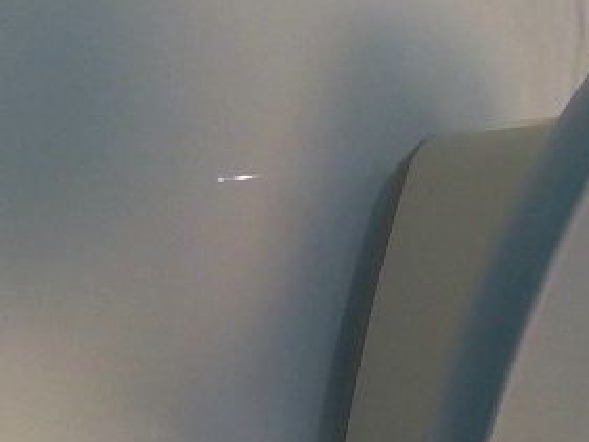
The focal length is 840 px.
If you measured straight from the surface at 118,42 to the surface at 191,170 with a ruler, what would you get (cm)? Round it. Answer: ~7 cm.
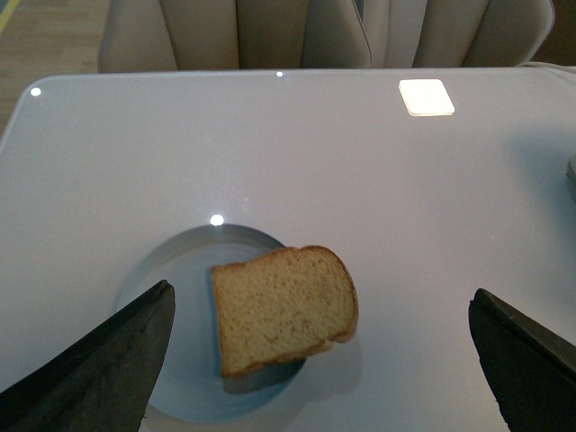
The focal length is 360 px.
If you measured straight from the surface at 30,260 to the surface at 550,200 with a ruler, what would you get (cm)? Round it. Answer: ~67 cm.
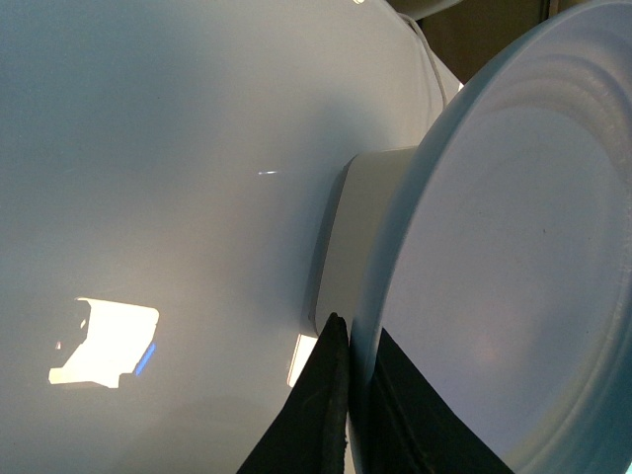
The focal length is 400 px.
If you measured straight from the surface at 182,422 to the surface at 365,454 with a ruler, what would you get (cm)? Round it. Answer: ~36 cm.
